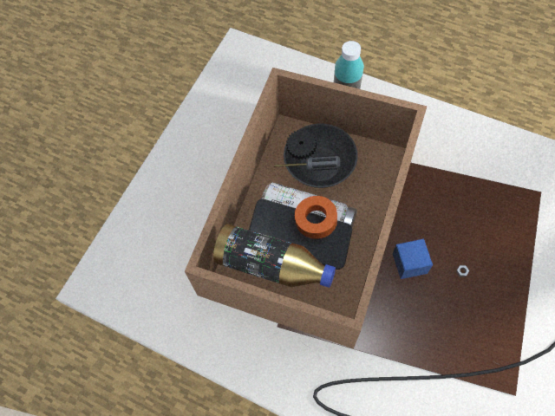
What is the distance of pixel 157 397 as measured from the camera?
1.694 metres

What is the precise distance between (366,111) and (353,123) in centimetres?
4.9

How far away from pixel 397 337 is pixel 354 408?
0.413ft

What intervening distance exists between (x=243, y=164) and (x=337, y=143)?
0.195 m

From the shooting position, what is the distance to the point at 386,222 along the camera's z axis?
867mm

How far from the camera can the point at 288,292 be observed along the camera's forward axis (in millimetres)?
948

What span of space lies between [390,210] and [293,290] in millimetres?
204

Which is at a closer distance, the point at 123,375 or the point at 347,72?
the point at 347,72

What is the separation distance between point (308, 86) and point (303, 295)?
0.343 metres

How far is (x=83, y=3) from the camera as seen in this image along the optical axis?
2.344 meters

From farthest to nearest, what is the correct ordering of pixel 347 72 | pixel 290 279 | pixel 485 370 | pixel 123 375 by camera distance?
pixel 123 375 > pixel 347 72 > pixel 485 370 > pixel 290 279

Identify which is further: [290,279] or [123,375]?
[123,375]

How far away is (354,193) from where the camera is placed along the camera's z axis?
3.340ft

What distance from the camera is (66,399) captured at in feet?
5.572

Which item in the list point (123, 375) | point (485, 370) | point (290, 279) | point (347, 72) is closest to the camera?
point (290, 279)

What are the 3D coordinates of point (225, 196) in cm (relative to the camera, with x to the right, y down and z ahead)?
(-7.8, -1.8, 89.5)

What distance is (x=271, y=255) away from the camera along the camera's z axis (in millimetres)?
825

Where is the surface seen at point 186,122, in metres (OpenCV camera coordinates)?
(-0.168, -0.159, 1.095)

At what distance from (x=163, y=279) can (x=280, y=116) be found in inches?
14.40

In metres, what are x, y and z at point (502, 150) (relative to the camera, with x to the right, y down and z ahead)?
(0.391, -0.100, 1.047)

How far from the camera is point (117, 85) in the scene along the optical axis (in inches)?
85.34

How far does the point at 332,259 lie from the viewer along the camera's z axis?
0.904m
